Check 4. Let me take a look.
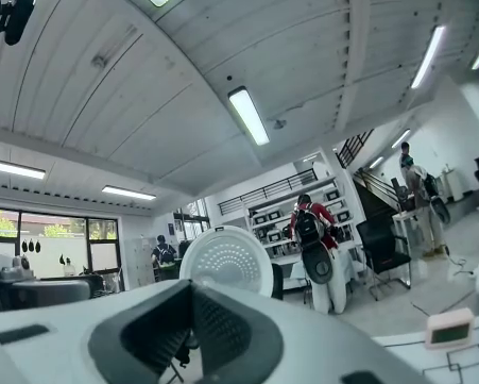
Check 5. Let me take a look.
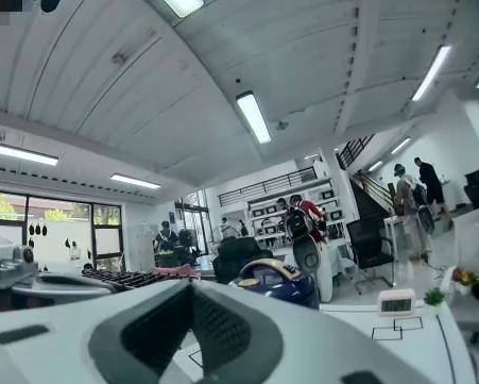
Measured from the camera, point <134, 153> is 2.42 m away.
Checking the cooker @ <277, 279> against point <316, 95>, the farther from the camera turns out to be point <316, 95>.
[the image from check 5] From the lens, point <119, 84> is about 1.23 m away.
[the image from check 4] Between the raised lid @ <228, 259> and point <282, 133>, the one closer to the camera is the raised lid @ <228, 259>.
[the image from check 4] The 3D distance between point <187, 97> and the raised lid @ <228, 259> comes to 1.88 m.
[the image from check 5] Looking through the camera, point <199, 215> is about 5.41 m away.
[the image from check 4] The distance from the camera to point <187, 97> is 1.67 m.
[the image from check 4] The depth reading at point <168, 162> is 2.70 m.
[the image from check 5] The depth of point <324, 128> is 3.38 m.
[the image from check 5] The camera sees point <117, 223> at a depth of 3.74 m.
